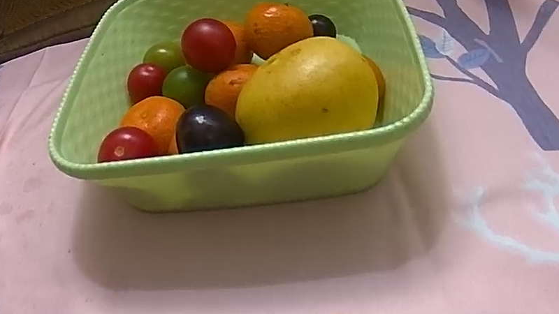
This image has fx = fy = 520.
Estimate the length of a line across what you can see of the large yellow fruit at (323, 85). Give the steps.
Actual size ≈ 5.8 cm
Edges: (239, 96), (375, 79)
Size in the image = √((375 - 239)² + (96 - 79)²) = 137 px
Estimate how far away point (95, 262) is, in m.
0.25
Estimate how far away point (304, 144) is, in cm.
18.9
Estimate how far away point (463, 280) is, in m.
0.20
